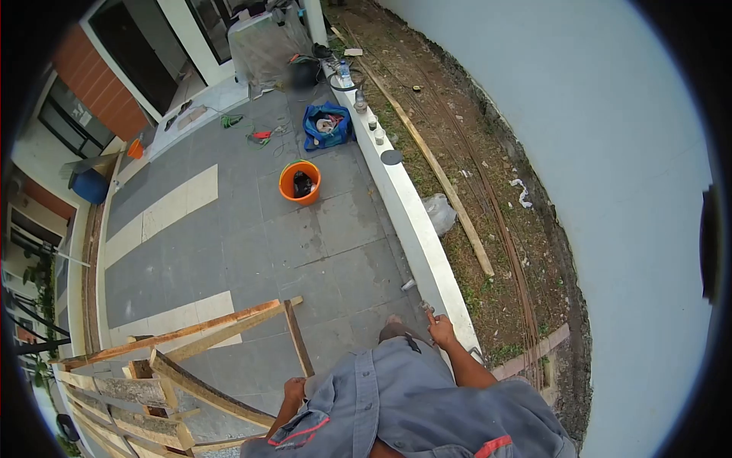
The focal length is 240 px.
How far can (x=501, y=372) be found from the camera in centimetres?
108.0

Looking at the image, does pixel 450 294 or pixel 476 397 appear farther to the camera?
pixel 450 294

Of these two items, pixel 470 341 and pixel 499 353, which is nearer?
pixel 470 341

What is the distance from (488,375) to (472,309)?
863mm

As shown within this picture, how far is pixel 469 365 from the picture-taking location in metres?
0.45

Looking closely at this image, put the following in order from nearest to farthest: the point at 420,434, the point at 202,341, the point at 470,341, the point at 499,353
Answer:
the point at 420,434 → the point at 202,341 → the point at 470,341 → the point at 499,353

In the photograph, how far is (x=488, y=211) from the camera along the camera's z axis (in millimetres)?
1395

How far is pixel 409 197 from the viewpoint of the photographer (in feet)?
3.79

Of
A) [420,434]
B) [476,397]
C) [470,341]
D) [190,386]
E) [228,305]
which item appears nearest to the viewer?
[420,434]

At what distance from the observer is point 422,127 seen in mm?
1639

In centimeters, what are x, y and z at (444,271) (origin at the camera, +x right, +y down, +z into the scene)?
(39.1, 13.2, 103.0)

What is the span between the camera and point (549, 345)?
106.6 cm

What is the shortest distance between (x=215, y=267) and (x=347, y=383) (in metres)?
1.63

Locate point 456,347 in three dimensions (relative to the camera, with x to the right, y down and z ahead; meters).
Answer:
(0.256, 0.275, 0.539)

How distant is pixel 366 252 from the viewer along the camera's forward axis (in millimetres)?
1533

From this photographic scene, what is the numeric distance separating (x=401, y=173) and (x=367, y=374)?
1053mm

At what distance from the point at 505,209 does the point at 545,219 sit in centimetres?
33.5

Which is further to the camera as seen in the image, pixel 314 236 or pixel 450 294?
pixel 314 236

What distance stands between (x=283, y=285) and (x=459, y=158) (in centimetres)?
152.8

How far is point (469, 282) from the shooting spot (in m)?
1.26

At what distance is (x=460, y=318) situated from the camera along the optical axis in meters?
0.96

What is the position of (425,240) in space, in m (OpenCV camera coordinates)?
(0.307, -0.015, 1.078)

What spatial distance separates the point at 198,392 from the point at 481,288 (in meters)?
1.41
